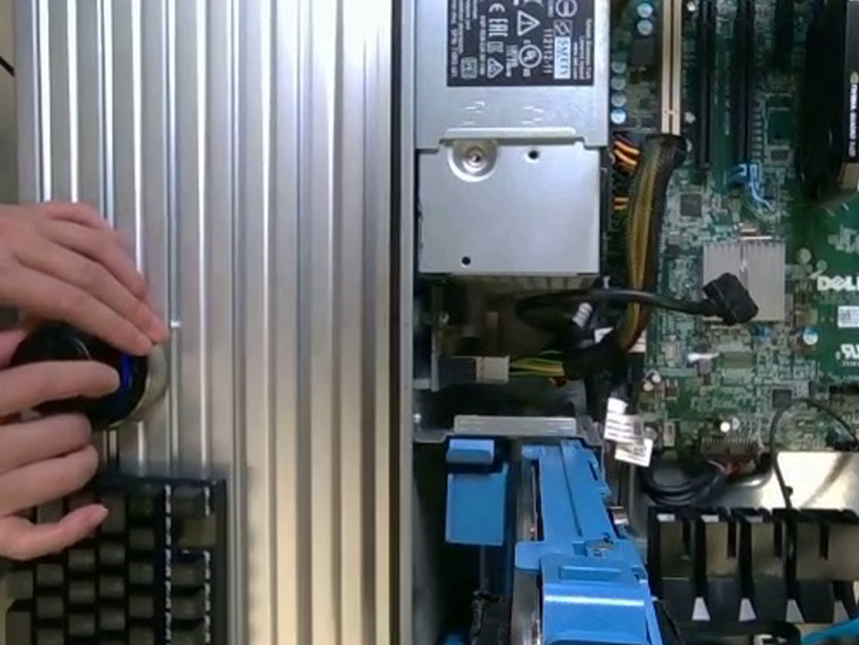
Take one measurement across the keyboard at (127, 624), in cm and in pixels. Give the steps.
True span ≈ 12.5 cm
Opposite edges: (6, 624), (225, 624)
Apparent span = 225 − 6 = 219 px
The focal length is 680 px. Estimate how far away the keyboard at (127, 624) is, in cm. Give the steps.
Distance = focal length × true span / apparent span = 680 × 12.5 / 219 = 38.8 cm
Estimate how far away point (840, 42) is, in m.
0.306
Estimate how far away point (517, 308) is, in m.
0.325
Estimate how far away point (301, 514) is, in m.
0.418
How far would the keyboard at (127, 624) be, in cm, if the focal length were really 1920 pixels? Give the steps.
Distance = focal length × true span / apparent span = 1920 × 12.5 / 219 = 109.6 cm
